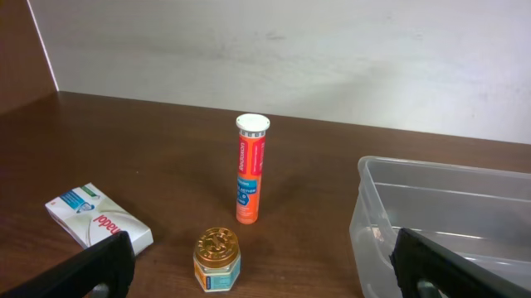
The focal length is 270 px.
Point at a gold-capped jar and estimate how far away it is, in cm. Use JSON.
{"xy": [216, 249], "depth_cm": 23.8}
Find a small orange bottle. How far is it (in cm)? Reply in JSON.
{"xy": [251, 122], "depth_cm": 27.7}
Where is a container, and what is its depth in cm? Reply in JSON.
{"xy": [463, 204], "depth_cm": 31.8}
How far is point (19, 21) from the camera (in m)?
0.558
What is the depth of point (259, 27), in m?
0.548
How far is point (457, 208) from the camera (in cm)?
32.2
